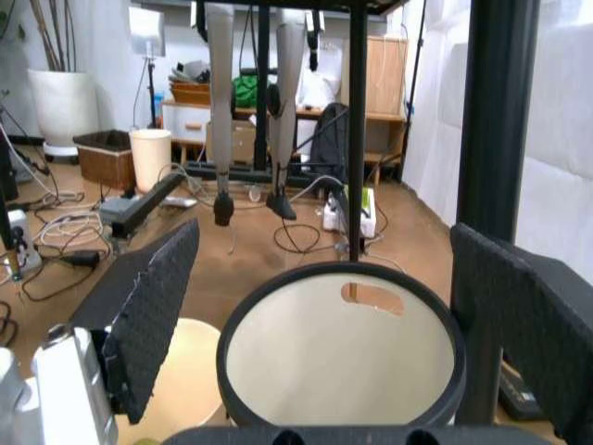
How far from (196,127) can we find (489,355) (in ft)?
7.490

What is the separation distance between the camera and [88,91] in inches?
90.86

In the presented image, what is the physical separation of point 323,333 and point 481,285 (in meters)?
0.330

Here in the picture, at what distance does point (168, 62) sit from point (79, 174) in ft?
3.094

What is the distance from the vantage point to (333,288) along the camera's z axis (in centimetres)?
40.7

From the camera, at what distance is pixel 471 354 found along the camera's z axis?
0.275m

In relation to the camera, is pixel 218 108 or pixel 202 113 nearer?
pixel 218 108

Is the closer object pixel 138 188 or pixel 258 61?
pixel 258 61

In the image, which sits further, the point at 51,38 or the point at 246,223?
the point at 51,38

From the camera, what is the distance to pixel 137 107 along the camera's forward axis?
2611mm

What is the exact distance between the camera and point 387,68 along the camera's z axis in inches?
82.98

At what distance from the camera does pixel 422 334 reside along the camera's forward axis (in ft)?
1.100

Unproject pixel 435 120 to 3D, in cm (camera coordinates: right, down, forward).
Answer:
(83.1, -45.9, 176.0)

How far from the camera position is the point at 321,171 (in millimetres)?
2027

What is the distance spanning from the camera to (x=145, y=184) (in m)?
1.901

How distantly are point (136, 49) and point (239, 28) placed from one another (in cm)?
77.0

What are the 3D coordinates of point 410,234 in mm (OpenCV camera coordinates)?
(658, 39, 1702)
